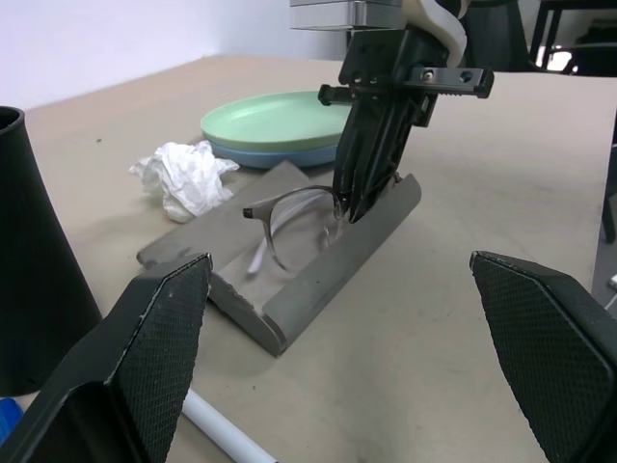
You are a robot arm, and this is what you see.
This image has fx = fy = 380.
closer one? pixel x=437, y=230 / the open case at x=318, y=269 open case at x=318, y=269
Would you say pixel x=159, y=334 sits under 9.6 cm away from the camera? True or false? True.
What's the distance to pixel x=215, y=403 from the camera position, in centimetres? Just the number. 17.2
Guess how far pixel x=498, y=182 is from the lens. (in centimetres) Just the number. 32.2
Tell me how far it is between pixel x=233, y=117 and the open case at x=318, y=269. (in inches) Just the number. 13.2
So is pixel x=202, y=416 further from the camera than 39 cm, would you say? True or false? False.
